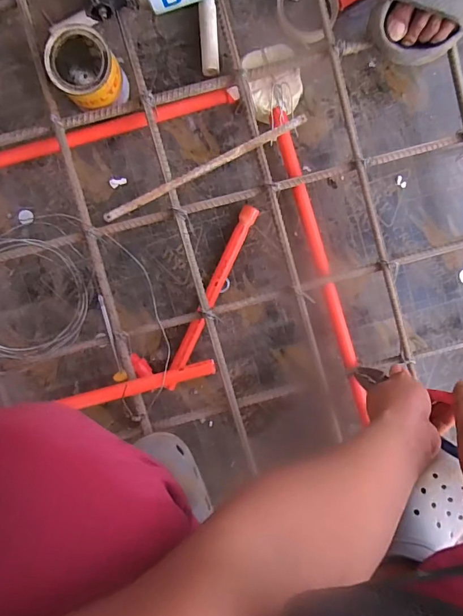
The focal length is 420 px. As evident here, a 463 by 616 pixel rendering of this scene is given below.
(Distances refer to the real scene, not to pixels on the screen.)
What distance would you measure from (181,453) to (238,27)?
25.41 inches

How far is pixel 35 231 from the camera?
65.2cm

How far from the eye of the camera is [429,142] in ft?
2.11

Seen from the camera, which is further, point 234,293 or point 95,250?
point 234,293

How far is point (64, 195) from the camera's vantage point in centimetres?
65.4

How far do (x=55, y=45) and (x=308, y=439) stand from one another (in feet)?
2.13

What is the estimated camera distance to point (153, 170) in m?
0.65

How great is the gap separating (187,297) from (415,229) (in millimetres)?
379

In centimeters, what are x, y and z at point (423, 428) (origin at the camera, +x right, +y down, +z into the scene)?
(20.7, 13.0, 44.9)

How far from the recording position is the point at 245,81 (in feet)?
1.89

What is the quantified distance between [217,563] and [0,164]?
66.6 centimetres

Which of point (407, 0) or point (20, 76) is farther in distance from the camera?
point (20, 76)

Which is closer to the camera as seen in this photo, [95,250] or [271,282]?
[95,250]

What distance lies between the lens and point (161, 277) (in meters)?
0.67

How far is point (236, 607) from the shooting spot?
0.664 ft

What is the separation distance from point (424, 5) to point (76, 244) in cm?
57.0

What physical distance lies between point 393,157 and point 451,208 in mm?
126

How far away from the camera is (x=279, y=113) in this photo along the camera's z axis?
0.61 metres

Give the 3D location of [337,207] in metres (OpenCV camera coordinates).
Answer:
(0.164, -0.157, 0.649)

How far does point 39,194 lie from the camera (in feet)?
2.13

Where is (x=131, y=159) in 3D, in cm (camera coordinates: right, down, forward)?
(-15.5, -23.1, 64.8)
